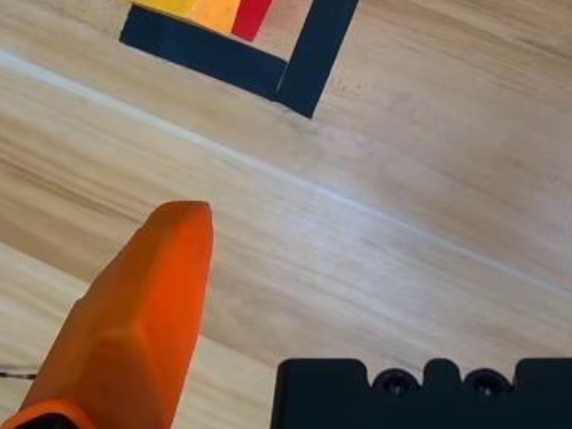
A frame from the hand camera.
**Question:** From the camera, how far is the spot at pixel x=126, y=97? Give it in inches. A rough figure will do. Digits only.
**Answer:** 12

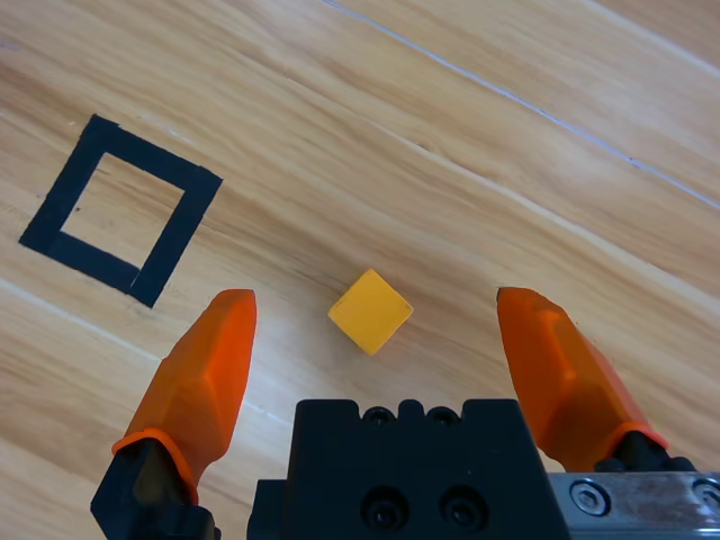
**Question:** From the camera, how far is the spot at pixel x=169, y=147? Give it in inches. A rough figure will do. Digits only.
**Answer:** 12

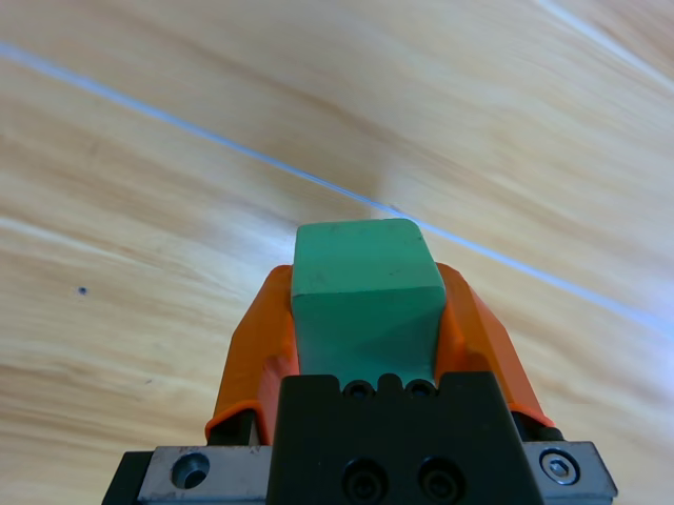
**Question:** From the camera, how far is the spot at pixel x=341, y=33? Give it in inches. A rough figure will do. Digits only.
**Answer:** 6

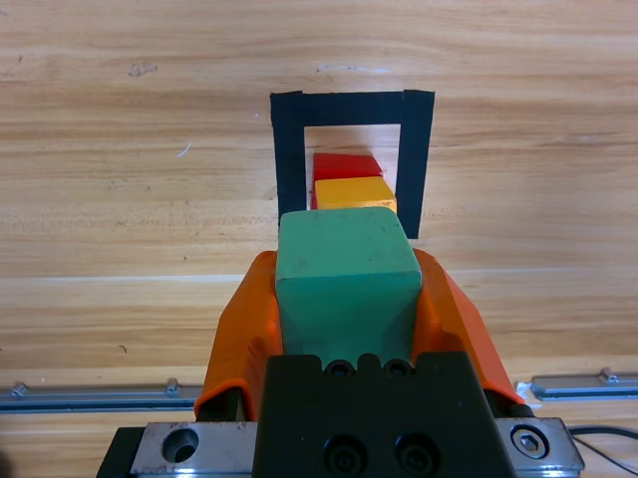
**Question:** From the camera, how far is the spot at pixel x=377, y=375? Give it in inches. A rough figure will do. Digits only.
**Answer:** 3

